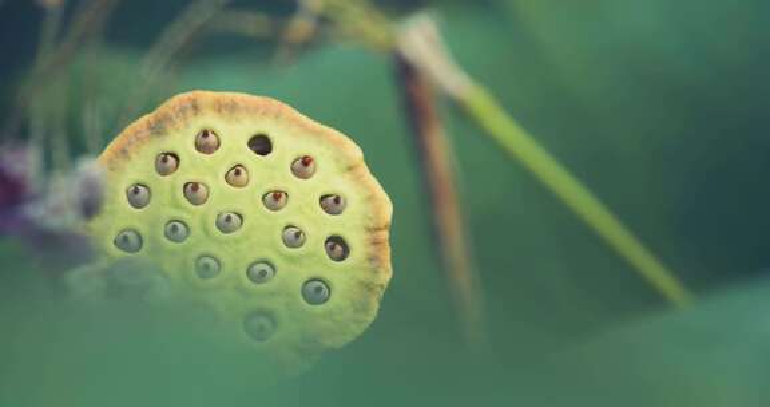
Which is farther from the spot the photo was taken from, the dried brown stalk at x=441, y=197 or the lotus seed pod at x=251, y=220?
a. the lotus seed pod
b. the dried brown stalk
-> b. the dried brown stalk
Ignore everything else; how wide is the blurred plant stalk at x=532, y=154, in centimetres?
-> 1.0 cm
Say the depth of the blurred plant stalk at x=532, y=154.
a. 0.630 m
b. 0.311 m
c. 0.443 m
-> a. 0.630 m
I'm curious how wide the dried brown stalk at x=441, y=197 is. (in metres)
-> 0.010 m
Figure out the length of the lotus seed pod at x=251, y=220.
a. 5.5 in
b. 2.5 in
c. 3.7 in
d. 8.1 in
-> c. 3.7 in
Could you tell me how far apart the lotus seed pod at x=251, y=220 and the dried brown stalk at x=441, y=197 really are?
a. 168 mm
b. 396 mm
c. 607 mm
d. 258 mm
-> a. 168 mm
